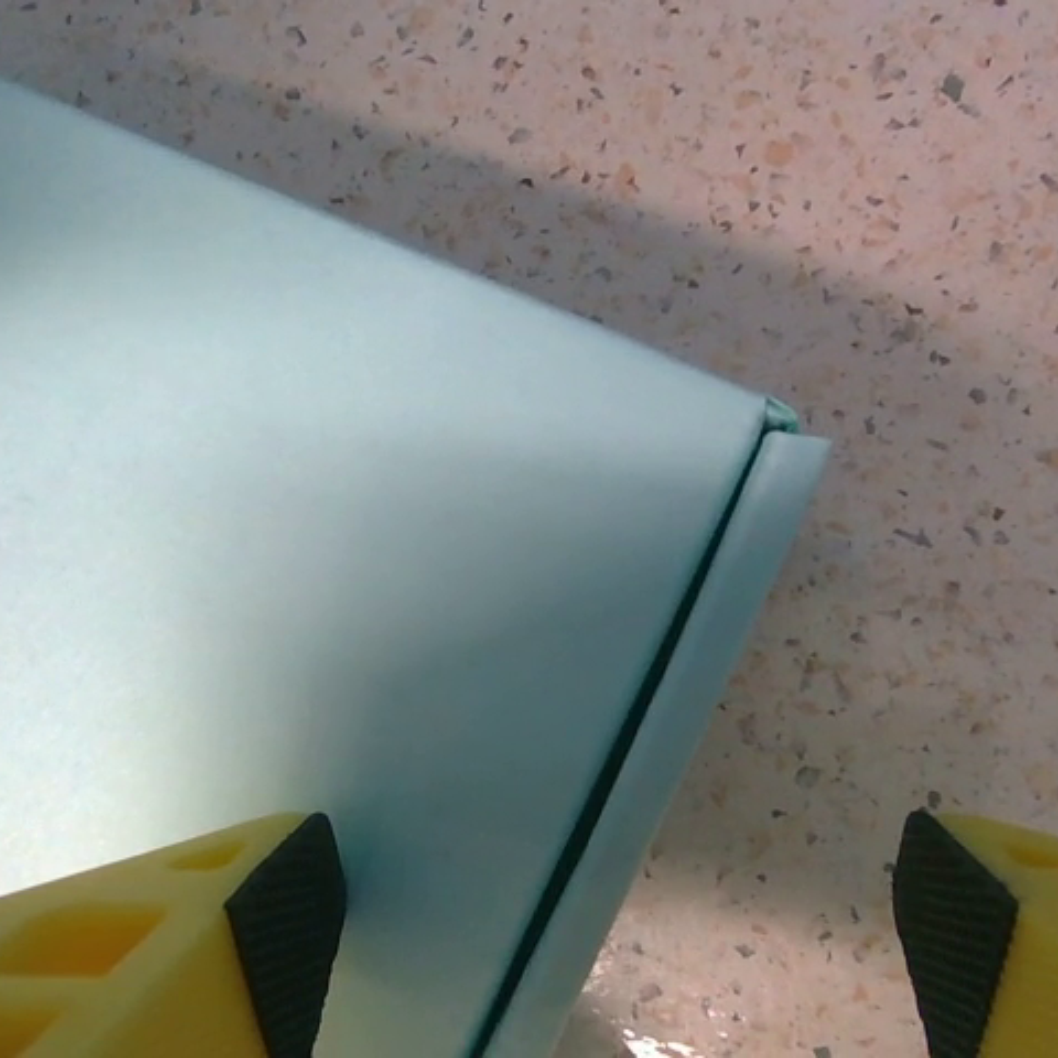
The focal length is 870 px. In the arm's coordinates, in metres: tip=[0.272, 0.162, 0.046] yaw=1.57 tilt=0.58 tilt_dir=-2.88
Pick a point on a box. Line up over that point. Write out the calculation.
Box: at (274, 554)
Going straight down, the gripper lands at: (617, 858)
Offset right in the image ≈ -0.039 m
Offset up in the image ≈ 0.033 m
Image right, in the arm's axes = (cos(yaw), sin(yaw)) = (cos(1.57), sin(1.57)) = (0.001, 1.000)
Image up, in the arm's axes = (-sin(yaw), cos(yaw)) = (-1.000, 0.001)
Move = offset right * image right + offset up * image up = -0.039 * (0.001, 1.000) + 0.033 * (-1.000, 0.001) = (-0.033, -0.039) m
Target = tip + move = (0.272, 0.162) + (-0.033, -0.039) = (0.239, 0.123) m
Distance to move = sqrt((-0.033)^2 + (-0.039)^2) = 0.051 m
Lined up before the move (within 0.02 m)? 0.051 >= 0.02, so no
